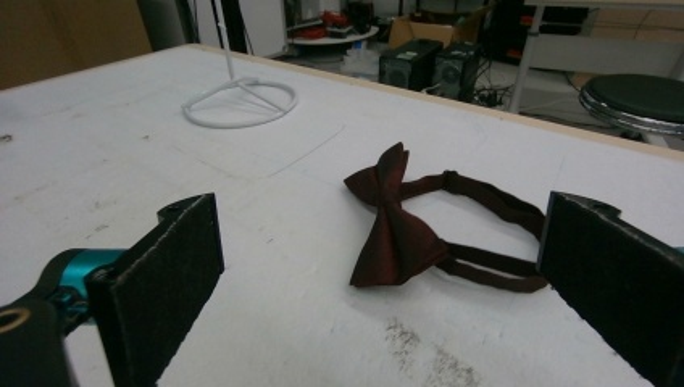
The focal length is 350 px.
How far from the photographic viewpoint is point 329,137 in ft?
1.172

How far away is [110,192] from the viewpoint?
291 millimetres

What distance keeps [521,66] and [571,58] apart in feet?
0.662

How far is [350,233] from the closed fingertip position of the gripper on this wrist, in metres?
0.134

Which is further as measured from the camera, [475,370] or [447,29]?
[447,29]

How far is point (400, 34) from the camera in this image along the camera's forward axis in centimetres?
261.9

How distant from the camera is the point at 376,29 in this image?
3.169 metres

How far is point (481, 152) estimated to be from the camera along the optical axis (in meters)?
0.327

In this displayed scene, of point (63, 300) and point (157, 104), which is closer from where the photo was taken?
point (63, 300)

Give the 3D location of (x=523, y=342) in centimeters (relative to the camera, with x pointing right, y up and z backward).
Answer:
(9.2, -7.6, -17.6)

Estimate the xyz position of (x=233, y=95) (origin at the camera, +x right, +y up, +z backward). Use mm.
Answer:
(-143, 128, -461)

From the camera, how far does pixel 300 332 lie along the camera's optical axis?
184mm

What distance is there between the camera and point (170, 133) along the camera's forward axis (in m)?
0.378

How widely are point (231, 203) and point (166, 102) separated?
0.843ft

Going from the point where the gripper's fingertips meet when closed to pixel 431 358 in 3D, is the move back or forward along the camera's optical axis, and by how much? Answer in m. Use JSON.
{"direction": "forward", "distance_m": 0.059}

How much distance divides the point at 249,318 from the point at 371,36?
3.275 m

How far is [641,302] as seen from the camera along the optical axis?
6.6cm

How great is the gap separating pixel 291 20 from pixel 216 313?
10.355 feet

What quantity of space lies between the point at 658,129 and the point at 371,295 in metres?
0.979

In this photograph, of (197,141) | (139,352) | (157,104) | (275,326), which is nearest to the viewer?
(139,352)

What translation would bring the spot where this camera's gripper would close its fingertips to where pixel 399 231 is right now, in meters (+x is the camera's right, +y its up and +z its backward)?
(0.024, -0.016, -0.091)

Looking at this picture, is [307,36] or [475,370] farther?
[307,36]

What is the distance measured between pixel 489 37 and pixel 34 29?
2625 mm

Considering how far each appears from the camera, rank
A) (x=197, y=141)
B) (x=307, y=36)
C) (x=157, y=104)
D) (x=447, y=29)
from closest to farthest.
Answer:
1. (x=197, y=141)
2. (x=157, y=104)
3. (x=447, y=29)
4. (x=307, y=36)

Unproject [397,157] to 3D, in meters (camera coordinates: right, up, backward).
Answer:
(0.041, 0.027, -0.261)

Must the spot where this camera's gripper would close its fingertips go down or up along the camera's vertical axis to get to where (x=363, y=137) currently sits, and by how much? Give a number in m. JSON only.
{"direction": "up", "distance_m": 0.062}

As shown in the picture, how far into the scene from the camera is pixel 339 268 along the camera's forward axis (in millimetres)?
219
